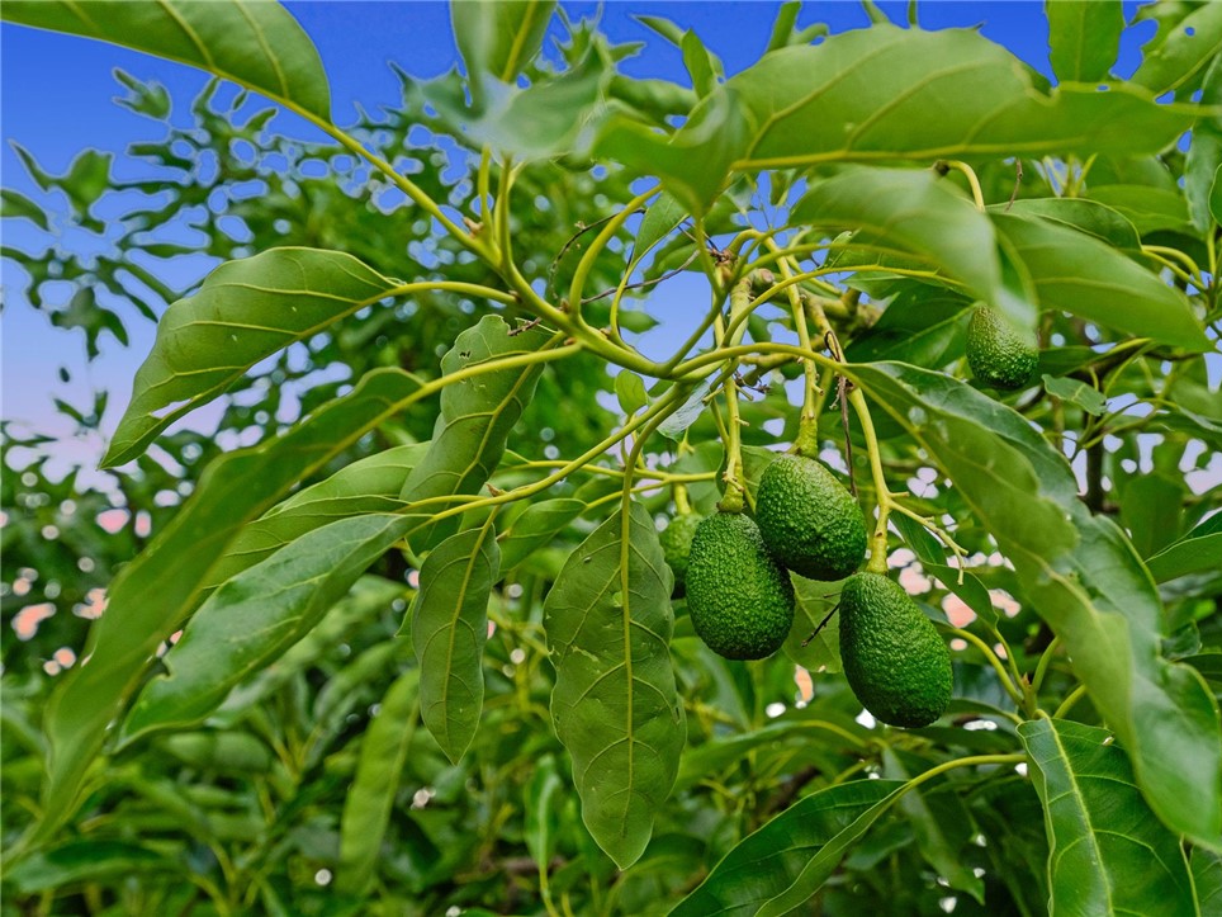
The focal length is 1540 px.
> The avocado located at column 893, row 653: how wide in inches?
The avocado located at column 893, row 653 is approximately 2.1 inches in width.
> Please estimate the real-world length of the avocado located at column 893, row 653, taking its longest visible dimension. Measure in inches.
The overall length of the avocado located at column 893, row 653 works out to 3.5 inches.
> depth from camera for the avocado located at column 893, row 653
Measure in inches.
As far as I can tell, the avocado located at column 893, row 653 is 32.2 inches from the camera.
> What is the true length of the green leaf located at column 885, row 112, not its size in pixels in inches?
The overall length of the green leaf located at column 885, row 112 works out to 9.5 inches.
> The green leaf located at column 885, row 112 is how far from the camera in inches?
The camera depth at the green leaf located at column 885, row 112 is 25.4 inches.
